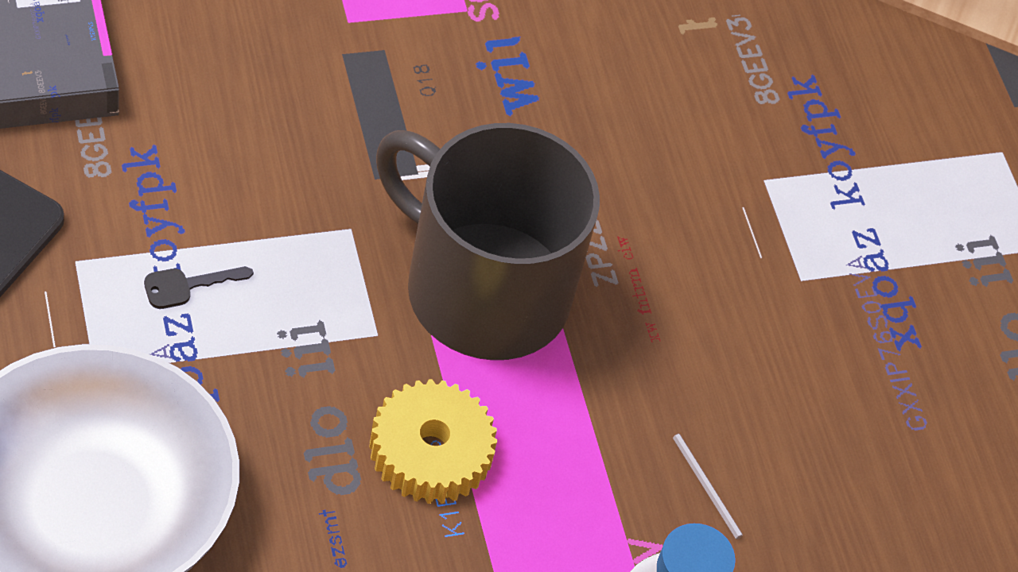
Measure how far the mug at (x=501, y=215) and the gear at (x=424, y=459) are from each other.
152 mm.
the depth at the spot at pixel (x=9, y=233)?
1153 mm.
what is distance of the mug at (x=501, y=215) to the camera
1195 mm.
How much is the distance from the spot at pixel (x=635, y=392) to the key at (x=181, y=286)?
229 mm.
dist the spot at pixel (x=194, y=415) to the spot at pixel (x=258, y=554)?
72 mm.
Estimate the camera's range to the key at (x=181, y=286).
1156 mm.
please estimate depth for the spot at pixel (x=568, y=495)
1123 mm.
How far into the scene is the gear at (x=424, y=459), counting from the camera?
1105 mm.
